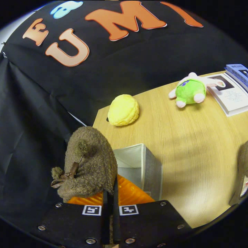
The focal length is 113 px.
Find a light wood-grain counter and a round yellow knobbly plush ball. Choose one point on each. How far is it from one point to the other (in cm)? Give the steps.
Light wood-grain counter: pixel (197, 144), depth: about 28.9 cm
Round yellow knobbly plush ball: pixel (123, 110), depth: about 49.8 cm
Difference across the image: about 27.6 cm
Depth difference = 49.8 - 28.9 = 20.9 cm
Distance = sqrt(difference across the image^2 + depth difference^2) = sqrt(27.6^2 + 20.9^2) = 34.6 cm
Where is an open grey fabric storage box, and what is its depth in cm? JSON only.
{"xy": [144, 167], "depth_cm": 19.2}
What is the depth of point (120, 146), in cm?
50.5
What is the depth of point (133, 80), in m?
0.66
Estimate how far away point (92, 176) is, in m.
0.11
